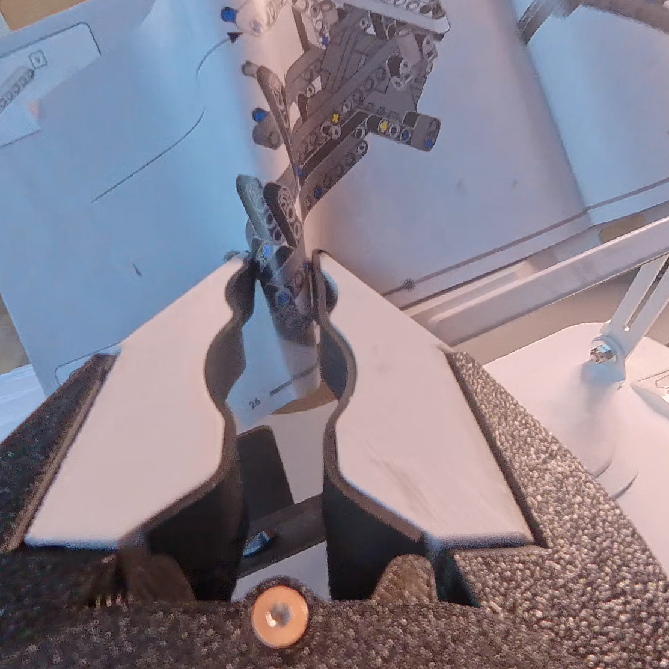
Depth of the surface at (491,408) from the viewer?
approximately 3.4 in
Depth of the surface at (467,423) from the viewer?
approximately 3.3 in
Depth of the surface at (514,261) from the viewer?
approximately 6.3 in
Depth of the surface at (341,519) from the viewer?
approximately 3.0 in
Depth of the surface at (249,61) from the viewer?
approximately 4.8 in
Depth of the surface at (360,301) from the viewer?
approximately 4.4 in
